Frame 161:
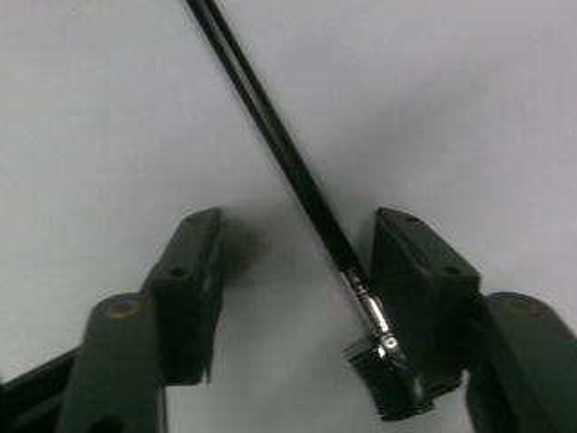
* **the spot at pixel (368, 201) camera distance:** 10.5 centimeters
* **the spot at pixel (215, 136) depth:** 9.9 centimeters
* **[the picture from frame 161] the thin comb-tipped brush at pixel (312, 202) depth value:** 10.2 centimeters
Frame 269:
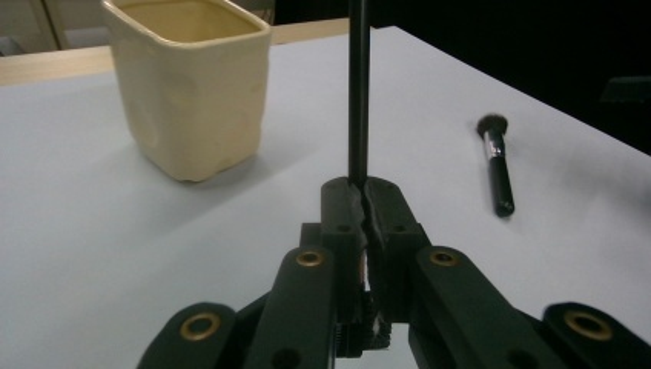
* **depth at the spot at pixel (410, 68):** 50.8 centimeters
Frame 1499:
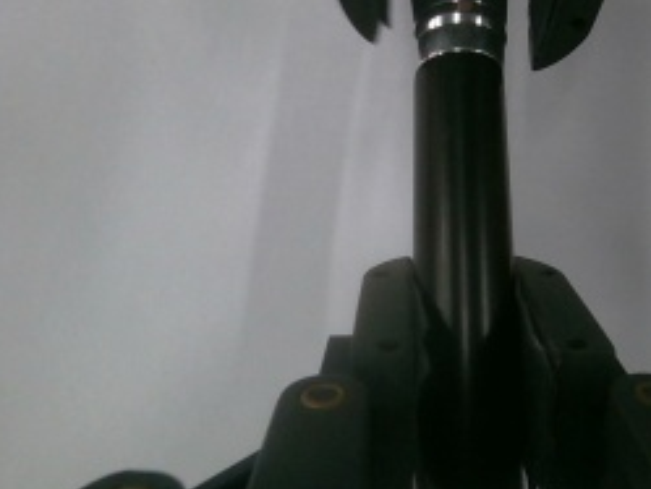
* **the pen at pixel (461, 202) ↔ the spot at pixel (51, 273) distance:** 11.1 centimeters
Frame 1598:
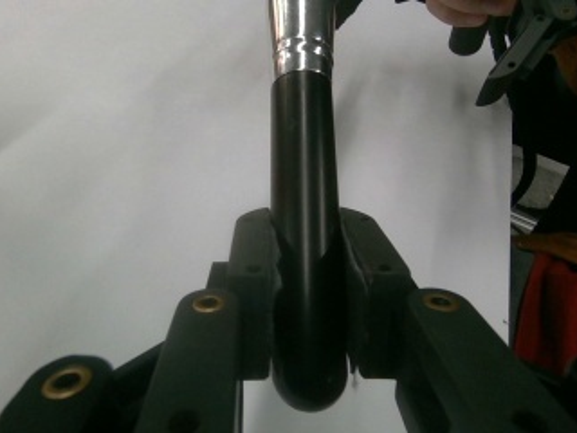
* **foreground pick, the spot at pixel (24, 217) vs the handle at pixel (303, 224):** the handle at pixel (303, 224)
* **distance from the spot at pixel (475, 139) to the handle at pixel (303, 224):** 29.6 centimeters
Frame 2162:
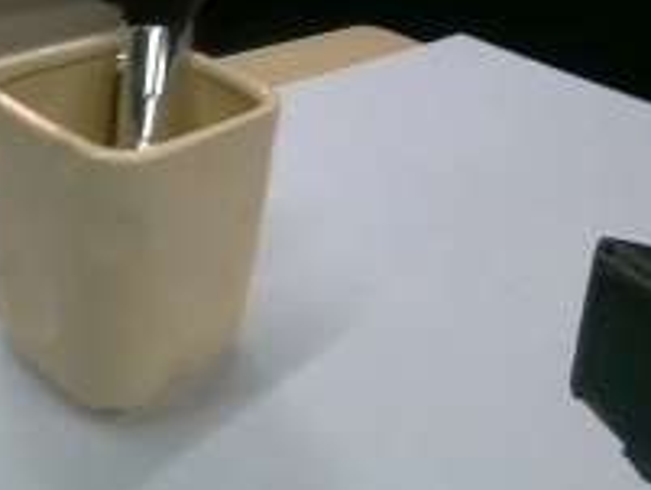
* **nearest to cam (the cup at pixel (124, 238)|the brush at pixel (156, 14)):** the cup
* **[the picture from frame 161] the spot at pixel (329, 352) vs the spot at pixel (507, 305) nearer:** the spot at pixel (507, 305)
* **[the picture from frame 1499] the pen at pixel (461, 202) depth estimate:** 8.3 centimeters
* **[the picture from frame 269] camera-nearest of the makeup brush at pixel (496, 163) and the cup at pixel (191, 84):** the cup
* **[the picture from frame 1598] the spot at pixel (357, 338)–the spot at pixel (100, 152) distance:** 20.4 centimeters
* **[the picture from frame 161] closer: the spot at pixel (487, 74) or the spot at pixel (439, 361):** the spot at pixel (439, 361)
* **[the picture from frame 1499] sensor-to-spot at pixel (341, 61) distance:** 16.2 centimeters
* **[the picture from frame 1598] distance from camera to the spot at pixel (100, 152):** 22.4 centimeters
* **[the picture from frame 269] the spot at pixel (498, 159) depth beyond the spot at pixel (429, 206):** 5.4 centimeters
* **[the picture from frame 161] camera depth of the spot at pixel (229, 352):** 10.9 centimeters
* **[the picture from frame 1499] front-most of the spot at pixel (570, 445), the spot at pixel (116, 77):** the spot at pixel (570, 445)
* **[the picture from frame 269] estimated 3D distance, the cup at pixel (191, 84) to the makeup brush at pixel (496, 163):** 29.6 centimeters
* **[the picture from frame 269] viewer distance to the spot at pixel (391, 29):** 61.9 centimeters
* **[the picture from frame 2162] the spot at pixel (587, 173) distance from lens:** 48.5 centimeters
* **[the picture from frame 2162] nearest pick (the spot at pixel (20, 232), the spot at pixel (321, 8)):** the spot at pixel (20, 232)
